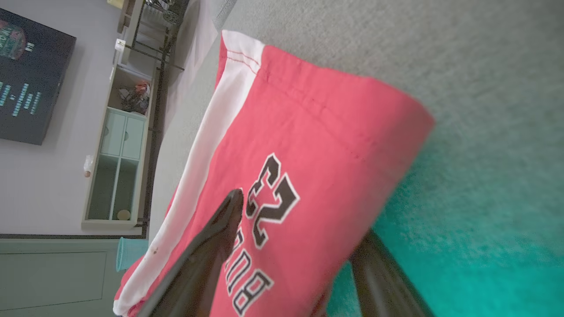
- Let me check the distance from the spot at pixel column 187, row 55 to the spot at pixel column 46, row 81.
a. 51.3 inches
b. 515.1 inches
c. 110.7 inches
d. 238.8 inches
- a.
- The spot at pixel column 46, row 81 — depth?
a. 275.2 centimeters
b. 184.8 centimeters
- b.
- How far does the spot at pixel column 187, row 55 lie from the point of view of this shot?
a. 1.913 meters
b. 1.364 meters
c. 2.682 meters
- a.
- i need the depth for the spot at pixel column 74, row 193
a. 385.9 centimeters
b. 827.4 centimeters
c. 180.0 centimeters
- c.
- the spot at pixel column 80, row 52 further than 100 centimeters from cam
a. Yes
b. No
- a.
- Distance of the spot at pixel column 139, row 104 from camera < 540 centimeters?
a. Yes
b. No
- a.
